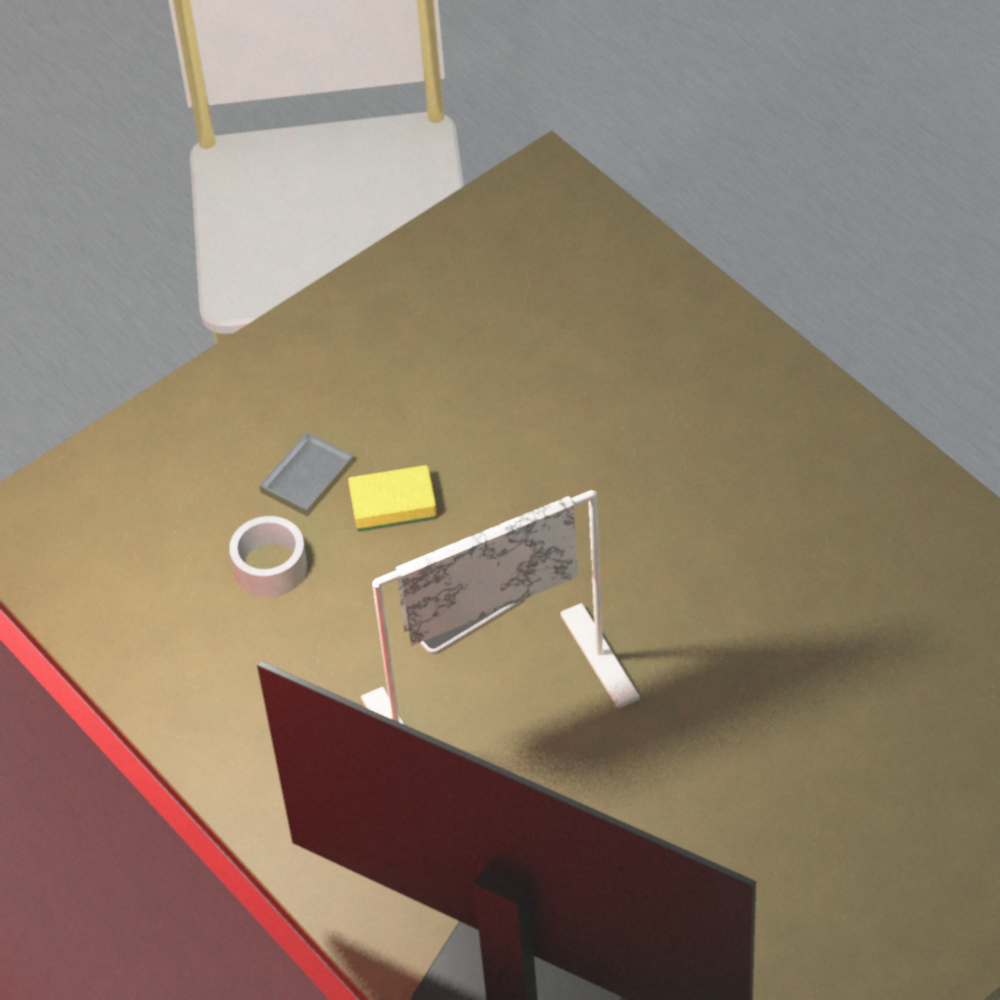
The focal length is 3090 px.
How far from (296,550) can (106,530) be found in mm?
274

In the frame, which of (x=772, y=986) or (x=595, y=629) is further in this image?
(x=595, y=629)

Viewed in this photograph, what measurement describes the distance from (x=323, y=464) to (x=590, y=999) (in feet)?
2.885

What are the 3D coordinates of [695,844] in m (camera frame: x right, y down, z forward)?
(0.235, 0.415, 3.721)

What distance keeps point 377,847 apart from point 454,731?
1.194 ft

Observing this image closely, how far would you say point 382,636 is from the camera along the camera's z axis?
364.0 centimetres

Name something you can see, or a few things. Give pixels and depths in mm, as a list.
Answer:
- sponge [392, 498]: 4027 mm

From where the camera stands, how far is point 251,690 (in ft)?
12.764

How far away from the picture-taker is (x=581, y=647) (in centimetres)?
389.8

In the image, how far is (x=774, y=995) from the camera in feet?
11.782

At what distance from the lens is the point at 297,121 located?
5759mm

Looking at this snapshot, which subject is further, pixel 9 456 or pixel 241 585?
pixel 9 456

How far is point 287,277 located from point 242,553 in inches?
39.11

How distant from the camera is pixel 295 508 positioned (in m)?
4.057

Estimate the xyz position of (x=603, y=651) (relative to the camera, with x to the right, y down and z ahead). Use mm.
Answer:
(130, 191, 3885)

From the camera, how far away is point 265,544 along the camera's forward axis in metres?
4.028

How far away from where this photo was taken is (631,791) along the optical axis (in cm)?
377.1

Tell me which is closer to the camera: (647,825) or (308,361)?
(647,825)
